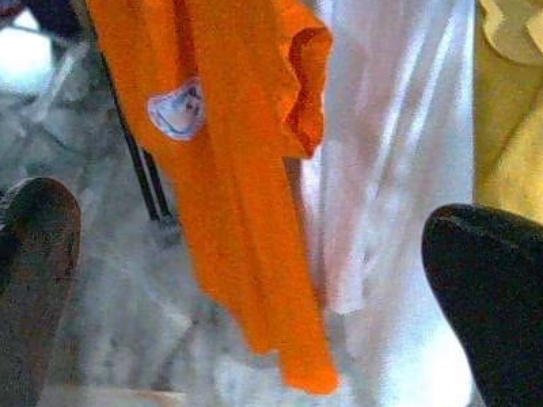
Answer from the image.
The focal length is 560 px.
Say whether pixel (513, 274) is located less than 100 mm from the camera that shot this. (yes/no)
yes

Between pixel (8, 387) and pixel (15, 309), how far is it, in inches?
0.4 in

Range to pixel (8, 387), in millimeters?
68 mm

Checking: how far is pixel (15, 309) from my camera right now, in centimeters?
6.9 cm

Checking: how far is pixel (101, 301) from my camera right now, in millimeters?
1031 mm

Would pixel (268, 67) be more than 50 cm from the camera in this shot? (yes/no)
no

